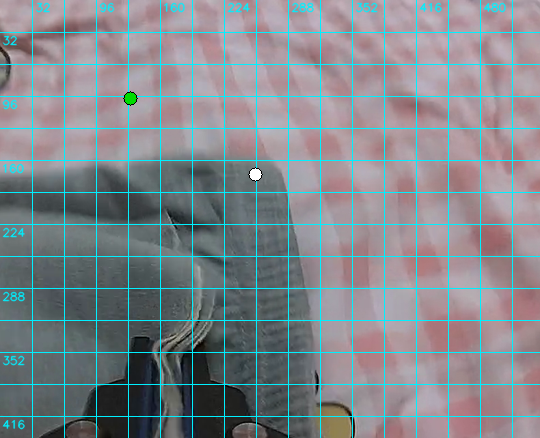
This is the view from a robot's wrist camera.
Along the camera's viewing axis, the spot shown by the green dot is 230 millimetres out.
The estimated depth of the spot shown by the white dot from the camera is 150 millimetres.
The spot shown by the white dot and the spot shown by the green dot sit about 123 millimetres from each other.
